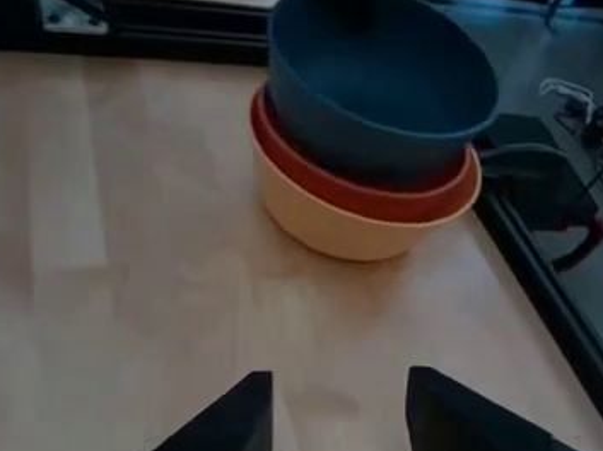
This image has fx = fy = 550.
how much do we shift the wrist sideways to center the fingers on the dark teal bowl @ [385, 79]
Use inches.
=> About 2.4in to the right.
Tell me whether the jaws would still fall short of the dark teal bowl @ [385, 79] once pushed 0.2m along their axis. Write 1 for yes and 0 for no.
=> 1
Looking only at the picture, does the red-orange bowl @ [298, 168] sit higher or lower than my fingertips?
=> The red-orange bowl @ [298, 168] is higher in the picture.
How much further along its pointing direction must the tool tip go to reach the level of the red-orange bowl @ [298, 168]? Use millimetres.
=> Something like 267mm.
